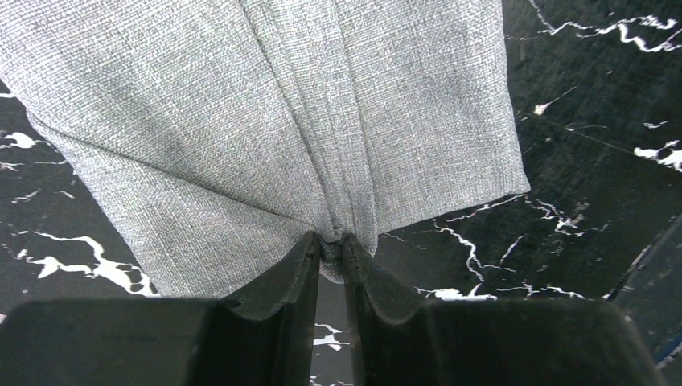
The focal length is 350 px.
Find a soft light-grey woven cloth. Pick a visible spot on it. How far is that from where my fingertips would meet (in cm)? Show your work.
Where the fingertips would meet: pixel (329, 237), depth: about 14.9 cm
Soft light-grey woven cloth: pixel (254, 121), depth: about 12.5 cm
Forward = object depth - fingertip depth = 12.5 - 14.9 = -2.4 cm
Right of the fingertips: about -2.6 cm
Down from the fingertips: about -4.5 cm
Distance = sqrt(forward^2 + right^2 + down^2) = sqrt((-2.4)^2 + (-2.6)^2 + (-4.5)^2) = 5.7 cm
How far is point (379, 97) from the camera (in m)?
0.127
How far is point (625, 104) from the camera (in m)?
0.141
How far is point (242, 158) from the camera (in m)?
0.130
